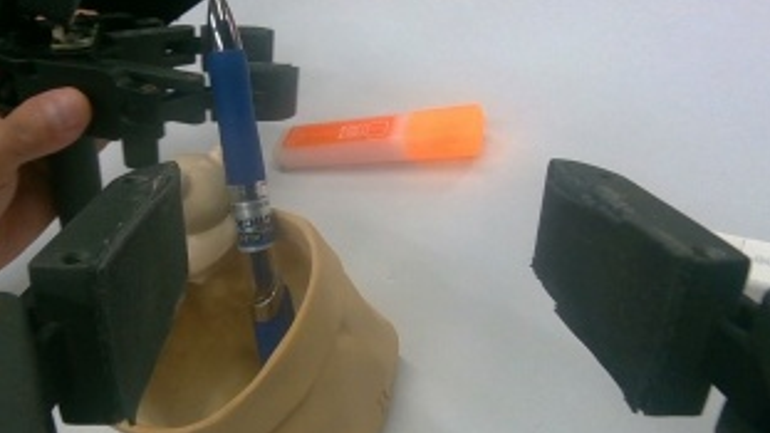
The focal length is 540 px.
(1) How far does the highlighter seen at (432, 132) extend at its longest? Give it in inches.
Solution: Roughly 4.4 inches at its longest.
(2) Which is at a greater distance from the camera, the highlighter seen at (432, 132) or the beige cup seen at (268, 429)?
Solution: It's the highlighter.
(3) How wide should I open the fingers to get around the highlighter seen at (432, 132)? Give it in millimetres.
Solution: I'd put it at 24 millimetres.
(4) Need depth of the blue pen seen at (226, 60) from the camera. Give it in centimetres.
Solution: 15.0 centimetres, roughly.
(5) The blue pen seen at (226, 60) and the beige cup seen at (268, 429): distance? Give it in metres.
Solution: They're about 0.099 metres apart.
